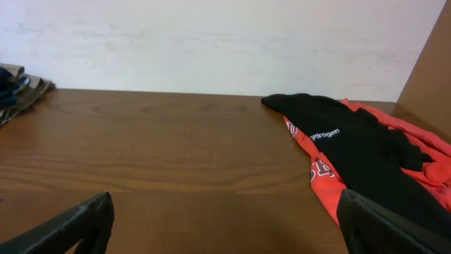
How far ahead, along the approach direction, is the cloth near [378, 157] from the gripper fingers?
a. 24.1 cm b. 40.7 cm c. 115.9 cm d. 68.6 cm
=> a
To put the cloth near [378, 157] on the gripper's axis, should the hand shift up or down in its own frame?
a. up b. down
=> b
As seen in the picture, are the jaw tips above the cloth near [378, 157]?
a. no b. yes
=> a
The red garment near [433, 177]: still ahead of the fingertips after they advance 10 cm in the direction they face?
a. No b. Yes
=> b
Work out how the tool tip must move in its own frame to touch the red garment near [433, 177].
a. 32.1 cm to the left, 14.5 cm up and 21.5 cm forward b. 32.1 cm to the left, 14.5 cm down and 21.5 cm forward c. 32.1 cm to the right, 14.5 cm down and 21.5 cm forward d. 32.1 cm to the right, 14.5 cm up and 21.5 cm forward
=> c
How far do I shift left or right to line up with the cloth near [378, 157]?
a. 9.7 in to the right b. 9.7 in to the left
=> a
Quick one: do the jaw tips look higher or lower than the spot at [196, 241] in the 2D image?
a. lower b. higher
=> b
